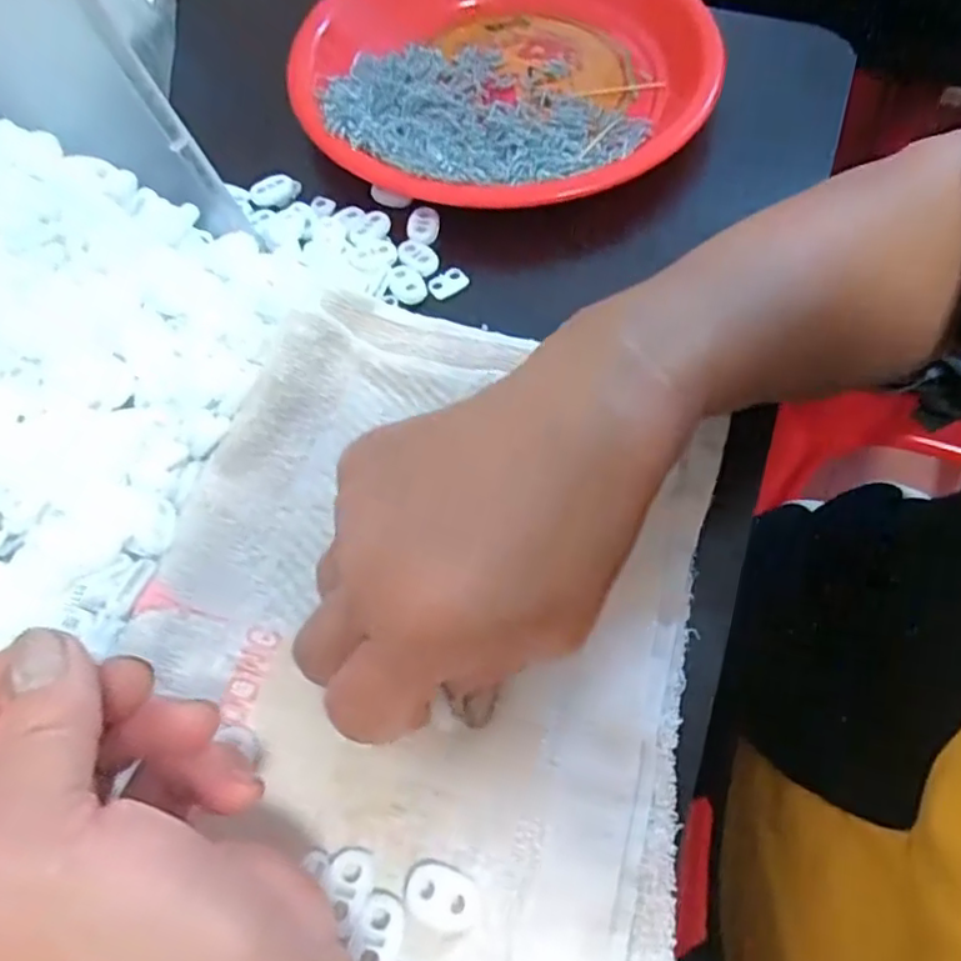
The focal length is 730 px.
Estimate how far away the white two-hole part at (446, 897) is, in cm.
21.8
